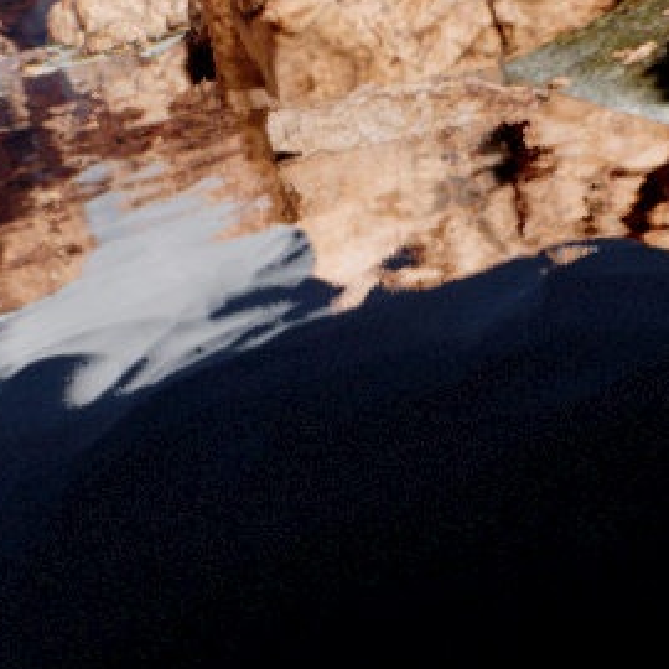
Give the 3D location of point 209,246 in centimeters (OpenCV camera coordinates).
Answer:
(-409, -300, 2687)

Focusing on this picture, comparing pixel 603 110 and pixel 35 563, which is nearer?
pixel 35 563

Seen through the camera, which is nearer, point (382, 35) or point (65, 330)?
point (65, 330)

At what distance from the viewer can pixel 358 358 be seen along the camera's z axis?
58.7 feet

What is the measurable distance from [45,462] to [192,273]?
370 inches

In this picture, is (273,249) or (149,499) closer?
(149,499)

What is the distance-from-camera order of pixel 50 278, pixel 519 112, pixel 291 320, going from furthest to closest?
pixel 519 112, pixel 50 278, pixel 291 320

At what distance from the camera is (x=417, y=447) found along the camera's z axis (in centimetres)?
1446

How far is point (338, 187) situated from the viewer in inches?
1192

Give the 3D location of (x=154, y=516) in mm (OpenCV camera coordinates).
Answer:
(-3087, 3160, 14364)

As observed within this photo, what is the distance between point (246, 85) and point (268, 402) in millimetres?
44732

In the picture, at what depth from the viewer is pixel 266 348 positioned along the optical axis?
758 inches

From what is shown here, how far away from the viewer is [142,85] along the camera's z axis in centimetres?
6643

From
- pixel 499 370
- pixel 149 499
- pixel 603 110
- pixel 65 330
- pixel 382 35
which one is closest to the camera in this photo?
pixel 149 499

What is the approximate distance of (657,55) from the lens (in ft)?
114

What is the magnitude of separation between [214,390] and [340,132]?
2015cm

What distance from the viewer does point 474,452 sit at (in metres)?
13.9

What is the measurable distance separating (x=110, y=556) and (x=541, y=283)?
11.6 meters

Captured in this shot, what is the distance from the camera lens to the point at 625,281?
18.5m

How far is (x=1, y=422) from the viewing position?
1870cm

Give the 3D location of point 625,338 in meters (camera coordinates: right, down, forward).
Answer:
(6.14, 0.06, 16.20)

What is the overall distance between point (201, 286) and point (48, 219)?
13631 millimetres

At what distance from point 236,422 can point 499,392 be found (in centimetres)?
539
